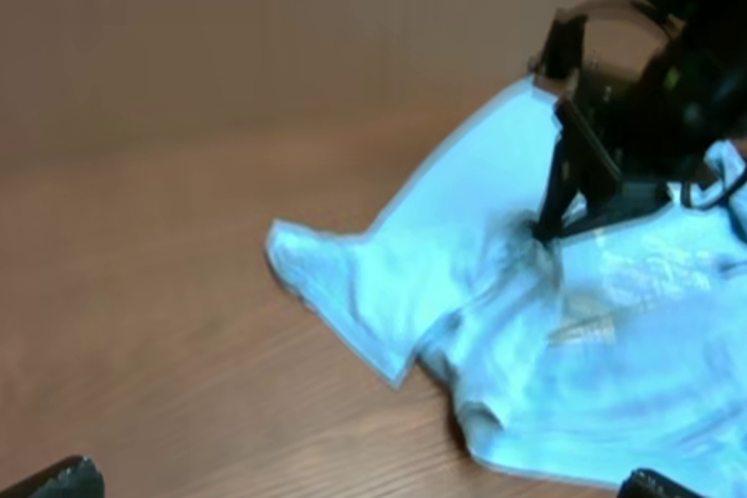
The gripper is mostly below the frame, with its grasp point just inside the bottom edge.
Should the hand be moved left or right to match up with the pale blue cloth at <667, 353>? Right
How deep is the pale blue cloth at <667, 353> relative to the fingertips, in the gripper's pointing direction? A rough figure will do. Approx. 29 cm
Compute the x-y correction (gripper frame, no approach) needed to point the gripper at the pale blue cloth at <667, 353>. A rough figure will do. Right 24 cm; down 16 cm
